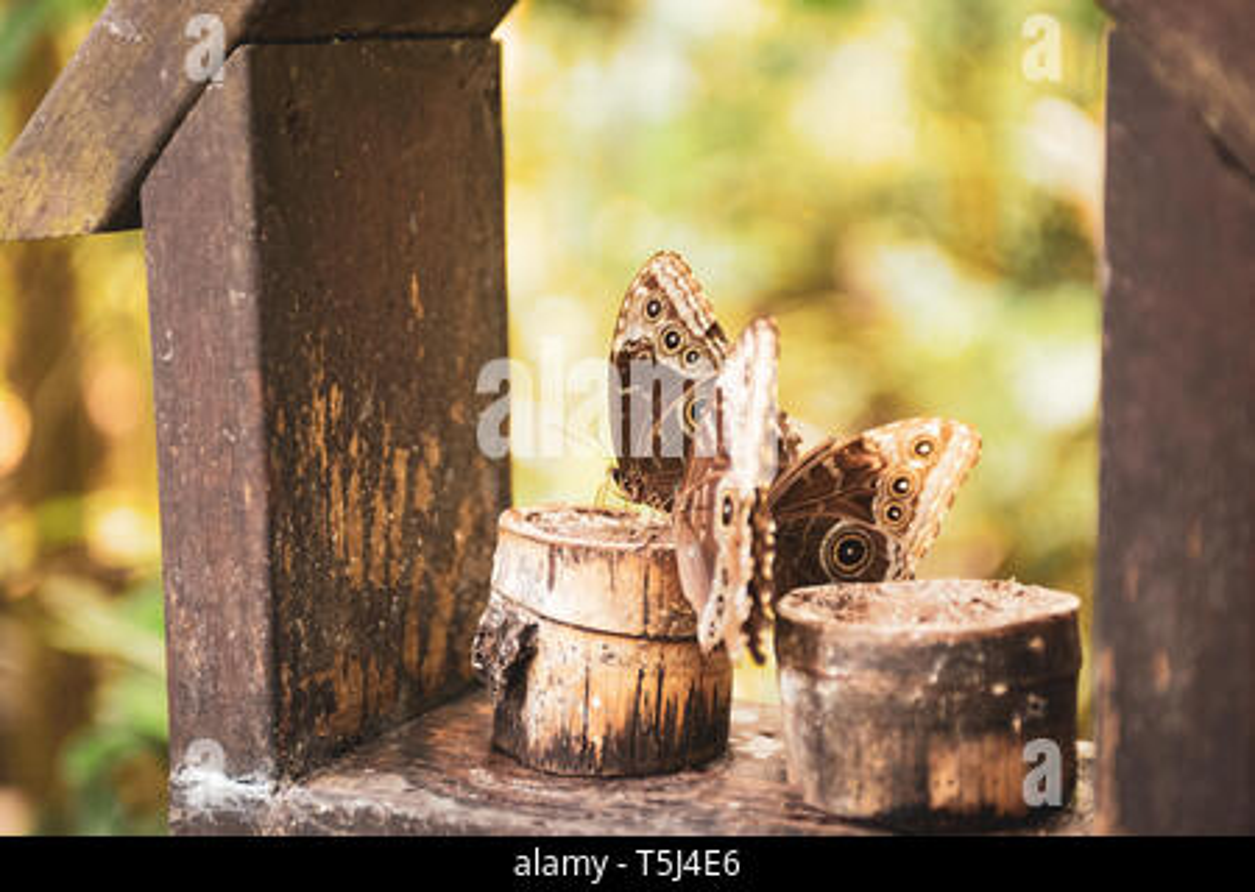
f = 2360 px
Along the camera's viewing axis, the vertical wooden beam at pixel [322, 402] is 70.5 cm out.
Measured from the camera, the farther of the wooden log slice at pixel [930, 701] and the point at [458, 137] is the point at [458, 137].
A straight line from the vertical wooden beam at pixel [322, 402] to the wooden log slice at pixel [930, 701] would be 20.4 cm long.
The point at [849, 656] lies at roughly 63.7 cm from the camera.
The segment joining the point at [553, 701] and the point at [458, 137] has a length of 19.3 cm.
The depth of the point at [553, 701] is 69.3 cm.
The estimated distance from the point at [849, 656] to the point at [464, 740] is 15.2 cm.
